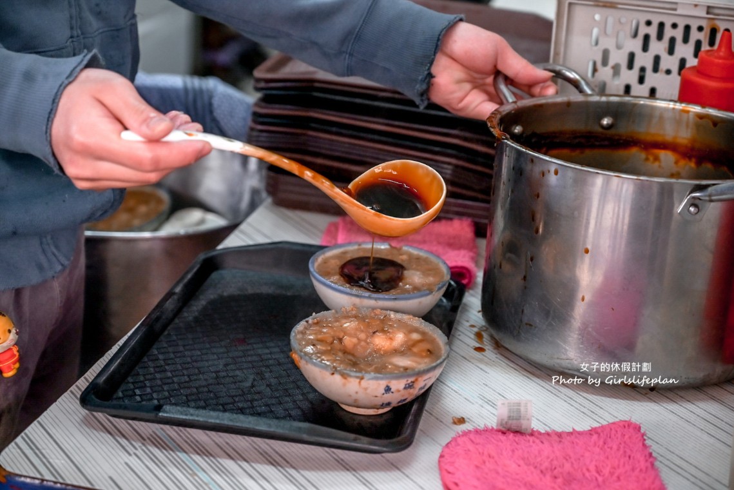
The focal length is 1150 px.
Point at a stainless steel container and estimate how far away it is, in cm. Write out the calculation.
Pixel: (161, 253)
Opposite edges: (81, 368), (247, 158)
Size in the image = sqrt((247 - 81)^2 + (368 - 158)^2) = 268 px
True size ≈ 29.7 cm
Depth = focal length * true size / size in the image = 1150 * 29.7 / 268 = 127.4 cm
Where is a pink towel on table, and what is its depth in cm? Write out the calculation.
Pixel: (425, 238)
Opposite edges: (327, 227), (475, 249)
Size in the image = sqrt((475 - 327)^2 + (249 - 227)^2) = 150 px
True size ≈ 15.1 cm
Depth = focal length * true size / size in the image = 1150 * 15.1 / 150 = 115.8 cm
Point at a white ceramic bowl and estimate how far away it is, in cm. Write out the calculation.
Pixel: (368, 383)
Opposite edges: (301, 371), (440, 372)
Size in the image = sqrt((440 - 301)^2 + (372 - 371)^2) = 139 px
True size ≈ 10.3 cm
Depth = focal length * true size / size in the image = 1150 * 10.3 / 139 = 85.2 cm
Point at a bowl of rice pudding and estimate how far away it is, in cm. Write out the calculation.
Pixel: (368, 356)
Opposite edges: (290, 352), (444, 362)
Size in the image = sqrt((444 - 290)^2 + (362 - 352)^2) = 154 px
True size ≈ 11.7 cm
Depth = focal length * true size / size in the image = 1150 * 11.7 / 154 = 87.4 cm
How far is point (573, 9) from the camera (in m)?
1.116
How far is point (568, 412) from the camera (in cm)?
90.1
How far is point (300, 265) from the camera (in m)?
1.090
